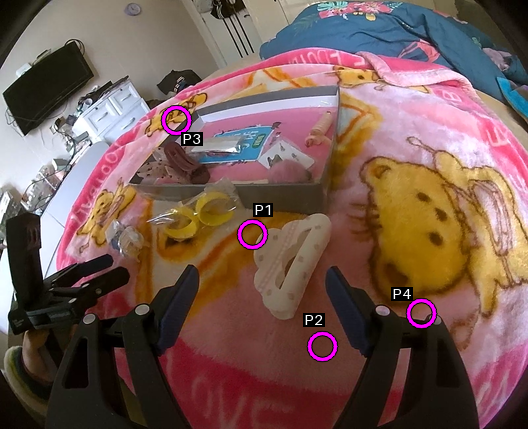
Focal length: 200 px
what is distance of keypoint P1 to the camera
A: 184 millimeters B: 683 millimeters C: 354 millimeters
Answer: A
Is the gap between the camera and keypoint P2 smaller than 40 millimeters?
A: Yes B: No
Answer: B
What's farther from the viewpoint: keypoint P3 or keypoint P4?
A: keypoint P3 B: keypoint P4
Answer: A
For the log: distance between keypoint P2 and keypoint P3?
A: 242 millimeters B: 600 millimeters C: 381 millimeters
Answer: B
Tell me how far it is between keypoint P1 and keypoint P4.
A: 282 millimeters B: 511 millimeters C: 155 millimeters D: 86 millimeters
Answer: C
